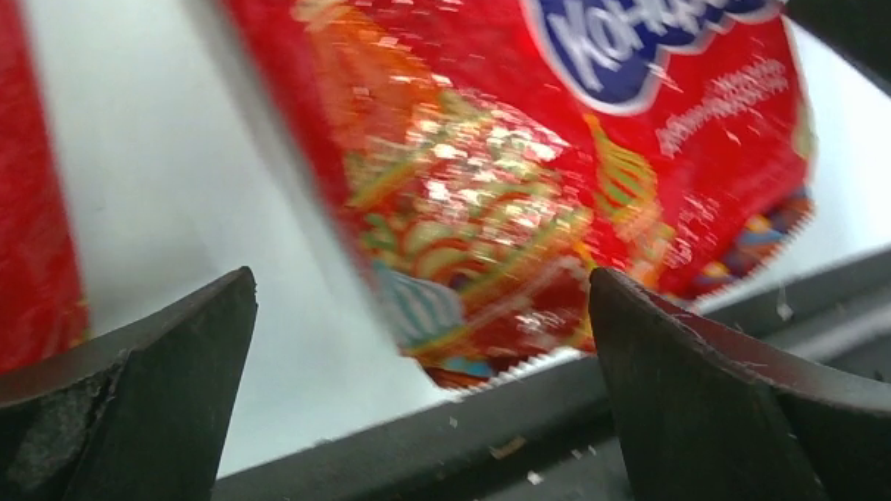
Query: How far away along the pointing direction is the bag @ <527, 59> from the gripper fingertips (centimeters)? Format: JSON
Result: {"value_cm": 4.8}
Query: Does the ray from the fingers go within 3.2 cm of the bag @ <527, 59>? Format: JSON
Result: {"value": false}
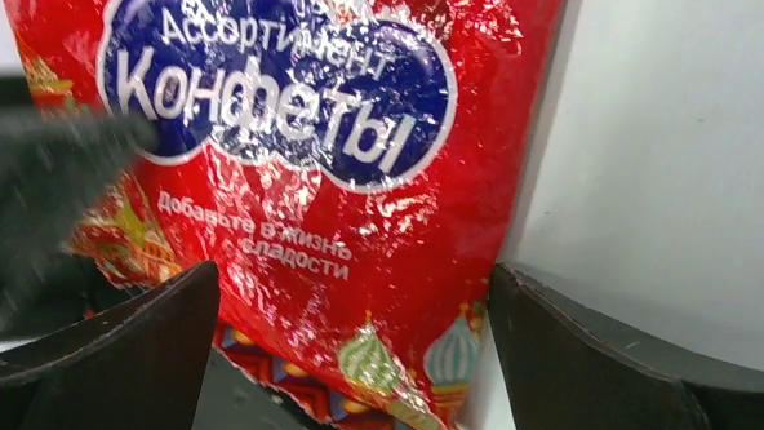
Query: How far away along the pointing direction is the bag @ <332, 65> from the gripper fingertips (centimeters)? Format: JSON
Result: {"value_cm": 4.3}
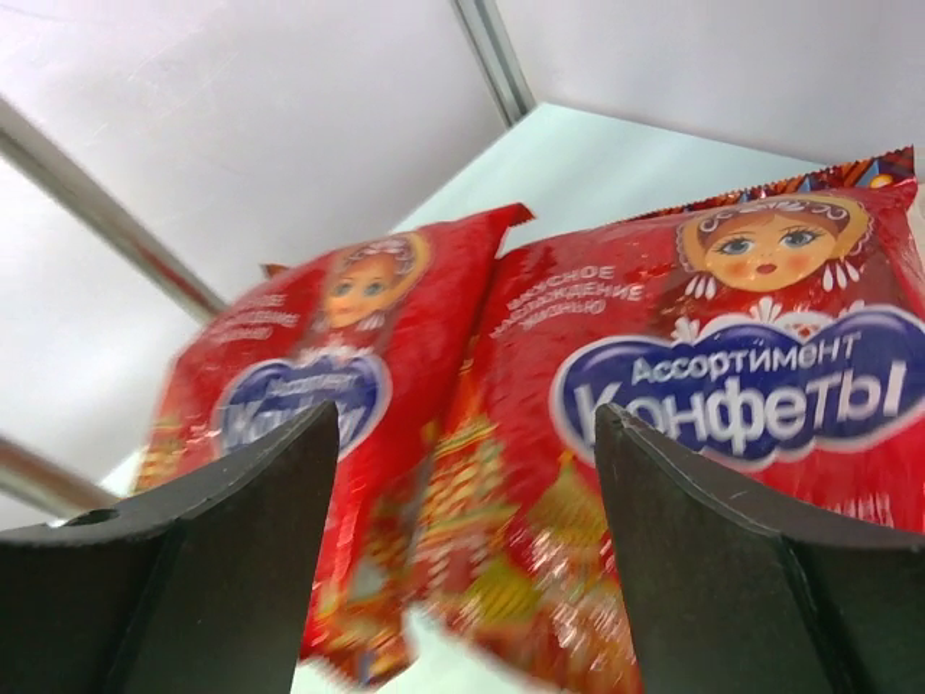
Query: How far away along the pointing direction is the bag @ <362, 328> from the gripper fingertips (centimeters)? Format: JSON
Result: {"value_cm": 9.1}
